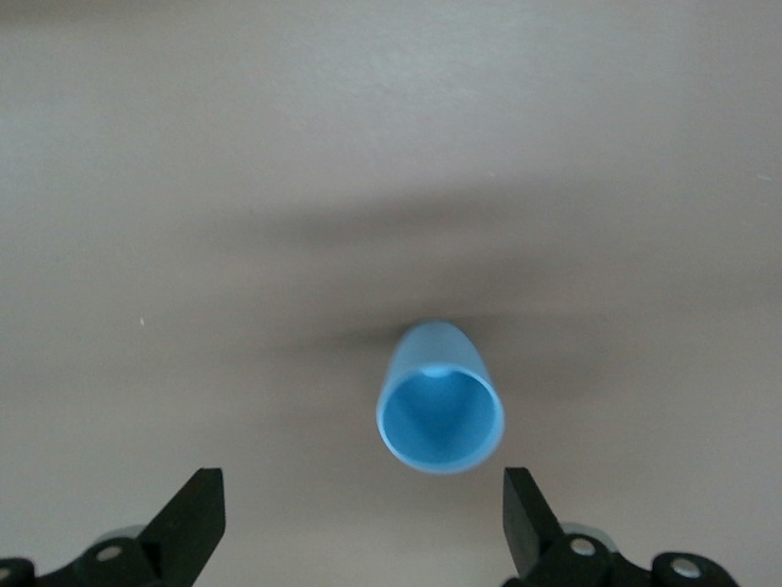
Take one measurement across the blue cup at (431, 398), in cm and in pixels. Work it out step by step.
True span: about 11.2 cm
Endpoints: (404, 333), (462, 469)
Span in the image = sqrt((462 - 404)^2 + (469 - 333)^2) = 148 px
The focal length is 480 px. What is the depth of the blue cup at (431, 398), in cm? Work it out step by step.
Distance from the camera = focal length * true span / span in the image = 480 * 11.2 / 148 = 36.3 cm
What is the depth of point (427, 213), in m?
0.353
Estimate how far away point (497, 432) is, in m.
0.305
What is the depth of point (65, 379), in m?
0.421
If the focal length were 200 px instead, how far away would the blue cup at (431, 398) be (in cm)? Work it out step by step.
Distance from the camera = focal length * true span / span in the image = 200 * 11.2 / 148 = 15.1 cm
